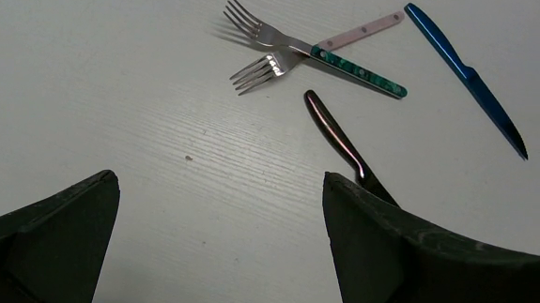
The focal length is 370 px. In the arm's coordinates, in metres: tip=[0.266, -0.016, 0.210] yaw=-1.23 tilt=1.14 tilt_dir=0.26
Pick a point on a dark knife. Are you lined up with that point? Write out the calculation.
Dark knife: at (338, 134)
Where the gripper would land if it went straight down: (189, 209)
Error right in the image ≈ 0.147 m
Error up in the image ≈ 0.075 m
Image right, in the arm's axes = (cos(yaw), sin(yaw)) = (cos(-1.23), sin(-1.23)) = (0.334, -0.942)
Image up, in the arm's axes = (-sin(yaw), cos(yaw)) = (0.942, 0.334)
Move = error right × image right + error up × image up = 0.147 × (0.334, -0.942) + 0.075 × (0.942, 0.334) = (0.120, -0.113) m
New position = tip + move = (0.266, -0.016) + (0.120, -0.113) = (0.386, -0.129) m
Length of the move = √(0.120² + (-0.113)²) = 0.165 m
Lined up (within 0.02 m)? 0.165 ≥ 0.02, so no
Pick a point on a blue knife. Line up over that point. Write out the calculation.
Blue knife: at (465, 73)
Where the gripper would land if it went straight down: (189, 209)
Error right in the image ≈ 0.302 m
Error up in the image ≈ 0.153 m
Image right, in the arm's axes = (cos(yaw), sin(yaw)) = (cos(-1.23), sin(-1.23)) = (0.334, -0.942)
Image up, in the arm's axes = (-sin(yaw), cos(yaw)) = (0.942, 0.334)
Move = error right × image right + error up × image up = 0.302 × (0.334, -0.942) + 0.153 × (0.942, 0.334) = (0.245, -0.233) m
New position = tip + move = (0.266, -0.016) + (0.245, -0.233) = (0.511, -0.249) m
Length of the move = √(0.245² + (-0.233)²) = 0.338 m
Lined up already (within 0.02 m)? 0.338 ≥ 0.02, so no
